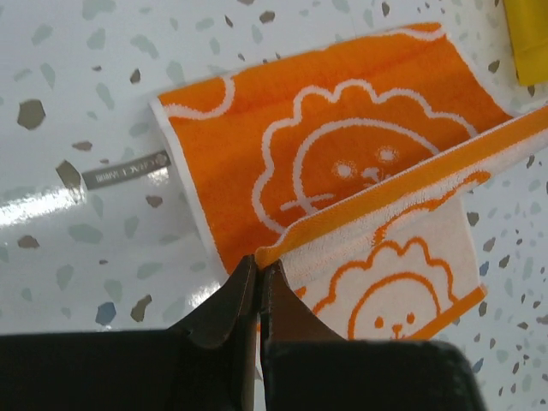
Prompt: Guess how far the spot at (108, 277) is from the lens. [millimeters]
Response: 222 mm

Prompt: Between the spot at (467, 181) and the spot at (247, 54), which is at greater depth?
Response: the spot at (247, 54)

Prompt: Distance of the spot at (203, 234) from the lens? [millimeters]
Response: 196 mm

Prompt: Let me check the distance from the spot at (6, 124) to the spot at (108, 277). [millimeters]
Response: 112 mm

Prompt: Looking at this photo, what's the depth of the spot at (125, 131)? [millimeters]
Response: 223 mm

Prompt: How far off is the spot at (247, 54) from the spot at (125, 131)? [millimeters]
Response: 107 mm

